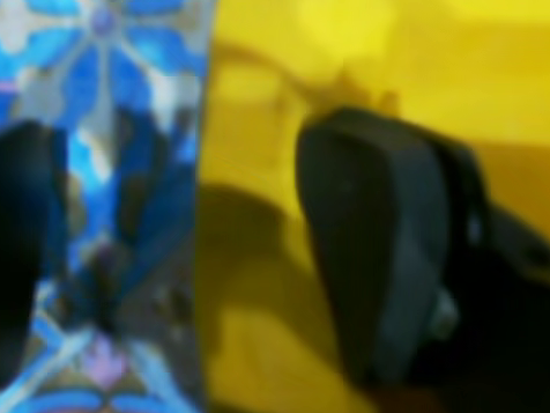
- Can you tell how far the spot at pixel (409, 81) is from the camera?
- It's about 11.8 cm away.
- how far is the spot at pixel (521, 393) from the spot at pixel (67, 41) in real life
- About 11.1 cm.
- depth of the spot at pixel (331, 90)
- I'd say 11.9 cm.
- Estimate the camera's range to the spot at pixel (521, 393).
- That's 8.2 cm.
- between the spot at pixel (67, 41) and the spot at pixel (16, 400) which is further from camera
- That's the spot at pixel (16, 400).
- What distance is the spot at pixel (431, 88) from the camera at?
- The spot at pixel (431, 88) sits about 11.9 cm away.
- Estimate depth: the spot at pixel (385, 305).
- Its depth is about 8.5 cm.
